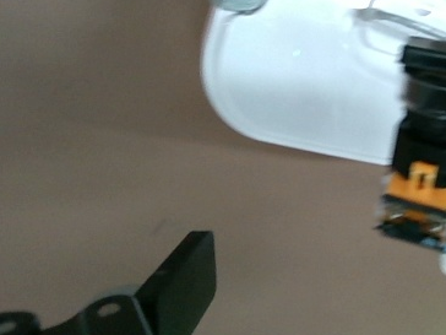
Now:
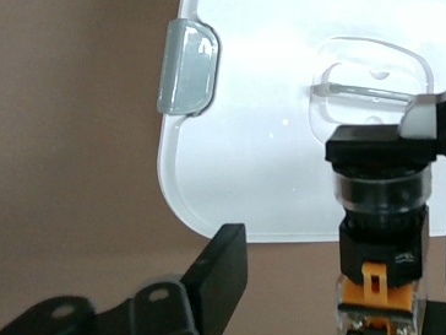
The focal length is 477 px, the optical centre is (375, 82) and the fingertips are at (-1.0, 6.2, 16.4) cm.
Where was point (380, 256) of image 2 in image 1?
[431, 157]
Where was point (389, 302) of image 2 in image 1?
[429, 200]
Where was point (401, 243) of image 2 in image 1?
out of view
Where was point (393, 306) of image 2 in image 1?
[433, 204]
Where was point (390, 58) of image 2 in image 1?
out of view
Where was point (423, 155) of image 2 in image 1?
out of view
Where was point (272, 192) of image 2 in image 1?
[306, 101]
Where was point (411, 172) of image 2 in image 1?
out of view
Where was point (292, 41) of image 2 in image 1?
out of view
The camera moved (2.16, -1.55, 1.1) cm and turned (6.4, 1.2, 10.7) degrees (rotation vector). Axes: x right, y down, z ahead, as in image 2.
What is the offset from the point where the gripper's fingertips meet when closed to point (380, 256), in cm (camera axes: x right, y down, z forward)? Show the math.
In image 1: (431, 157)
Lens distortion: small
With the camera's turn undone = (431, 157) rotated by (-6.4, -1.2, -10.7) degrees = (440, 201)
Shift in x = 440 − 380 = 60 px
Pixels from centre = 440 − 375 = 65 px
Depth = (focal length × move right − pixels from centre × move ahead) / shift = (477 × 2.16 − 65 × 1.1) / 60 = (1030.32 − 71.5) / 60 = 958.82 / 60 = 16.0 cm
Right of the camera = (x − centre x) × depth / focal length = (380 − 375) × 16.0 / 477 = 0.2 cm
Down from the camera = (y − centre y) × depth / focal length = (256 − 82) × 16.0 / 477 = 5.8 cm
From the fingertips = (right, down, depth) − fingertips = (0.2, 5.8, 16.0) − (-1.0, 6.2, 16.4) = (1.2, -0.4, -0.4) cm
Between the fingers? yes
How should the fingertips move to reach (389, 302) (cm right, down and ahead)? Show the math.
In image 1: (429, 200)
Lens distortion: small
With the camera's turn undone = (429, 200) rotated by (-6.4, -1.2, -10.7) degrees = (447, 246)
Shift in x = 447 − 389 = 58 px
Pixels from centre = 447 − 375 = 72 px
Depth = (focal length × move right − pixels from centre × move ahead) / shift = (477 × 2.16 − 72 × 1.1) / 58 = (1030.32 − 79.2) / 58 = 951.12 / 58 = 16.4 cm
Right of the camera = (x − centre x) × depth / focal length = (389 − 375) × 16.4 / 477 = 0.5 cm
Down from the camera = (y − centre y) × depth / focal length = (302 − 82) × 16.4 / 477 = 7.6 cm
From the fingertips = (right, down, depth) − fingertips = (0.5, 7.6, 16.4) − (-1.0, 6.2, 16.4) = (1.5, 1.4, 0.0) cm
Between the fingers? maybe
